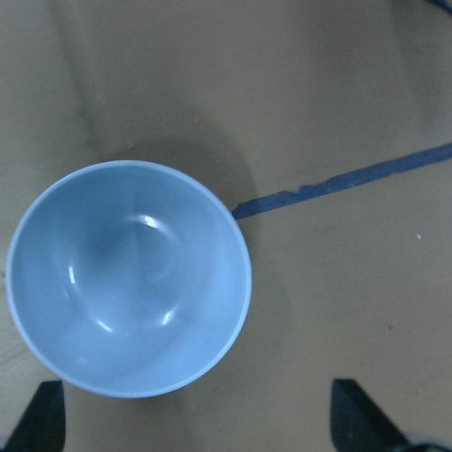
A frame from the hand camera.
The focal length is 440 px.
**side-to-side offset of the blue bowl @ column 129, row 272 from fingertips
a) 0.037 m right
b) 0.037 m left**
b)

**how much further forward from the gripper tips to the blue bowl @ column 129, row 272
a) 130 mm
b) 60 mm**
a)

